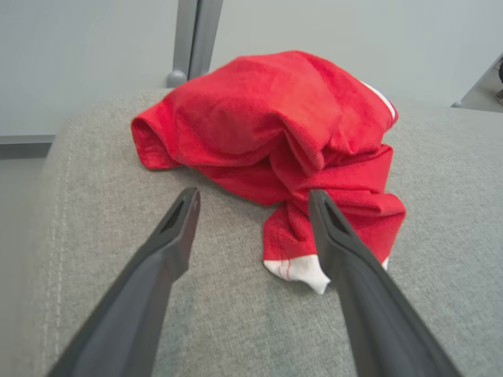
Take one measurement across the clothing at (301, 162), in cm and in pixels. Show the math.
Physical span ≈ 15.3 cm
Edges: (200, 77), (394, 239)
Span in the image = √((394 − 200)² + (239 − 77)²) = 253 px
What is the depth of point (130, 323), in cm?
6.2
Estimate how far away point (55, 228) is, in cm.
18.5
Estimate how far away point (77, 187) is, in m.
0.202
